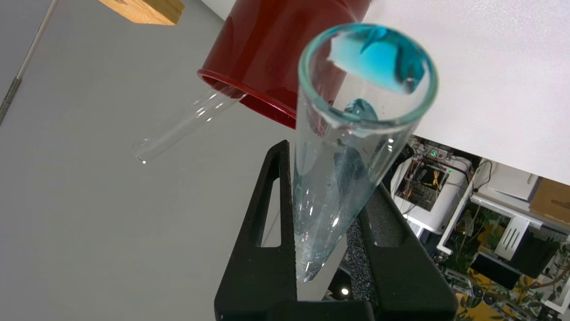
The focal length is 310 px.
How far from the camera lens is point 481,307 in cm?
266.2

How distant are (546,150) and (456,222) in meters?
2.858

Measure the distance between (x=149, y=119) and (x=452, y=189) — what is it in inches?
110.65

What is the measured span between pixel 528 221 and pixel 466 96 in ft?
9.682

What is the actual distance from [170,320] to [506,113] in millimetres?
535

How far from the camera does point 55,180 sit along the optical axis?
0.307 metres

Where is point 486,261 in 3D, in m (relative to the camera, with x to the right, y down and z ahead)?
(1.767, 0.887, 2.658)

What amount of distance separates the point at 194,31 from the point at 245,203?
0.921 ft

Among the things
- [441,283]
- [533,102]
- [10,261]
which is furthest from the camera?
[10,261]

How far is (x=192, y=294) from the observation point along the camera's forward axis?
513 mm

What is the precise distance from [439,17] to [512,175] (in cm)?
284.0

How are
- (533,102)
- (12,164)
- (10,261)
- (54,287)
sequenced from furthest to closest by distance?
(54,287), (10,261), (12,164), (533,102)

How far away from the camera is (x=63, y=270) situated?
0.344m

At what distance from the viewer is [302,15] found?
162 mm

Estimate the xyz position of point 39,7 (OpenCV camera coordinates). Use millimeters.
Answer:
(-200, -124, 253)

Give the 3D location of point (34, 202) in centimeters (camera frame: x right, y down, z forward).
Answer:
(-24.4, 4.1, 30.1)

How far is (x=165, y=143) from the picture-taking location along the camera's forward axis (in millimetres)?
380

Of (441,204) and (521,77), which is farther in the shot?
(441,204)

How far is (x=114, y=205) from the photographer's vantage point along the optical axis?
36.2 centimetres

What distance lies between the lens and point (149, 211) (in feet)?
1.304

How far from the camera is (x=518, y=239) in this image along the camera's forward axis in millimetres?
2523

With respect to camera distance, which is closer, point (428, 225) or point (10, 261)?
point (10, 261)
